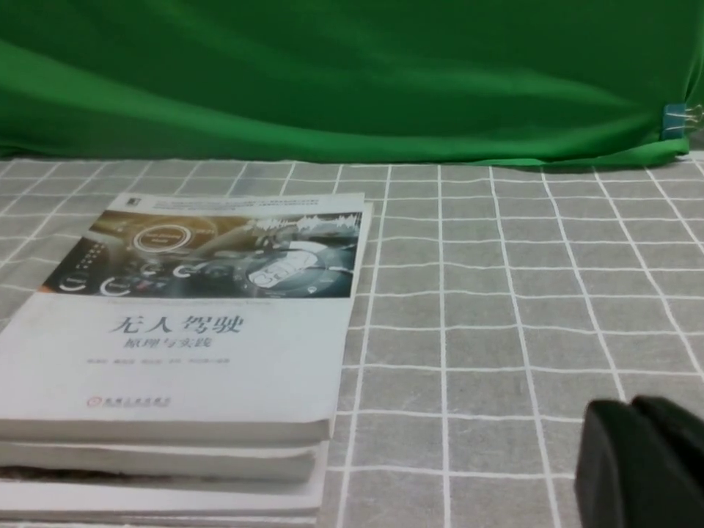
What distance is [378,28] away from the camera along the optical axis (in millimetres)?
608

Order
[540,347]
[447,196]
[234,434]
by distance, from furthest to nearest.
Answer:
[447,196] → [540,347] → [234,434]

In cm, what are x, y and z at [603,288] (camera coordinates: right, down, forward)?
(17.6, 1.7, 46.3)

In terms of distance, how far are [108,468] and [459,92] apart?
1.522ft

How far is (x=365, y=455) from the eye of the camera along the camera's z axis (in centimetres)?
34.1

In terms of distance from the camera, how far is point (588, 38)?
0.599 m

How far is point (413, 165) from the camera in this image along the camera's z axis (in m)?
0.657

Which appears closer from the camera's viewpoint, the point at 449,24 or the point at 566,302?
the point at 566,302

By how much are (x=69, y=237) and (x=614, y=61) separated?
19.81 inches

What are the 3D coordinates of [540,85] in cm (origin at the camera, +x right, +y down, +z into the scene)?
(17.8, -16.9, 62.5)

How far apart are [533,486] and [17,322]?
30.3cm

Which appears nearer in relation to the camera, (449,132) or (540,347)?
(540,347)

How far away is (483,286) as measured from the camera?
0.472m

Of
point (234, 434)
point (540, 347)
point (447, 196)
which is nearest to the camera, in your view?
point (234, 434)

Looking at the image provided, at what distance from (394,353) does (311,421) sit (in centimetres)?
10.2

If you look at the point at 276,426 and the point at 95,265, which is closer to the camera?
the point at 276,426

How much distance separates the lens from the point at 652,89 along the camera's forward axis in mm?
620

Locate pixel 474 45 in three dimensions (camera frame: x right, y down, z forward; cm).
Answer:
(11.3, -20.1, 61.2)

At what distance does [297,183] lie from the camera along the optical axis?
625 mm

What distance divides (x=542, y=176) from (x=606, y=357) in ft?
0.887

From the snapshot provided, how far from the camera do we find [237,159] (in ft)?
2.248

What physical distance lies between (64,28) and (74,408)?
446mm

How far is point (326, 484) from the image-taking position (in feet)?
1.076
